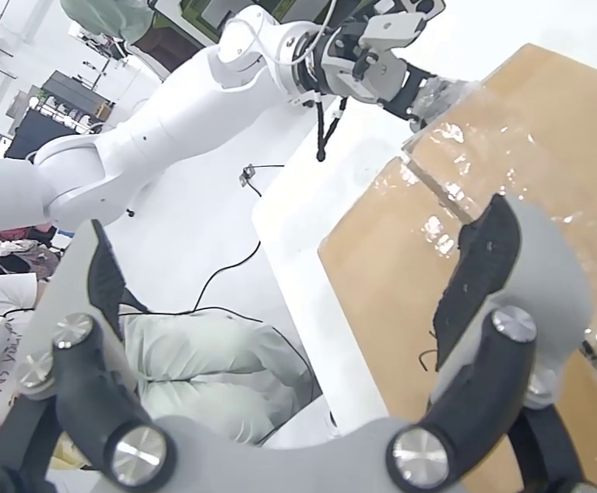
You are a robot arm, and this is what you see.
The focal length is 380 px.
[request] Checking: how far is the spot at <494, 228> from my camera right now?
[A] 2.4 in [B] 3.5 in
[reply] [B]
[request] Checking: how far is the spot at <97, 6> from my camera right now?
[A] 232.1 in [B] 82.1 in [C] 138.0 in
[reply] [B]
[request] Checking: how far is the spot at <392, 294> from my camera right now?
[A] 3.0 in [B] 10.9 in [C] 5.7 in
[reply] [B]
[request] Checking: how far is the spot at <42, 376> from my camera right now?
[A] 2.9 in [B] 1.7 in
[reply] [A]
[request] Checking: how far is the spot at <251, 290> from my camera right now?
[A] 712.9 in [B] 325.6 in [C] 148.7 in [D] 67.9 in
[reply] [D]
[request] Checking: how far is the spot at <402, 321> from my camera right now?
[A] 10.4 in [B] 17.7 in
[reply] [A]
